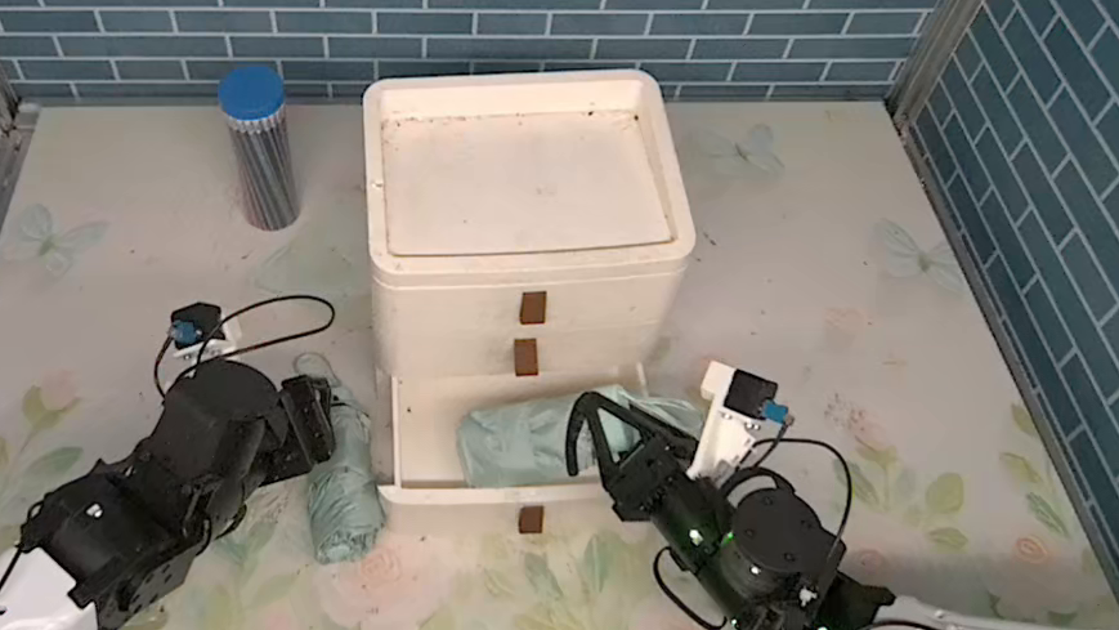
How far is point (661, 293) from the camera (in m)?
0.815
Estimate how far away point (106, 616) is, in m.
0.542
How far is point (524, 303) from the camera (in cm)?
80.7
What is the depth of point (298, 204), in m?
1.144
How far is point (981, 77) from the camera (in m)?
1.131
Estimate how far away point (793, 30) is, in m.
1.187
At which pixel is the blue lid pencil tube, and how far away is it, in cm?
(251, 98), 96.1 cm
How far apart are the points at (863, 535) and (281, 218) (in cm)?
67.7
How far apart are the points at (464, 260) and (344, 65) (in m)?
0.528
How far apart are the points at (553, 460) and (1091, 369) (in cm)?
57.9
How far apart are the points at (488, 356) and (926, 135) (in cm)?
74.6
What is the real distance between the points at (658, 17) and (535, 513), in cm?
62.6
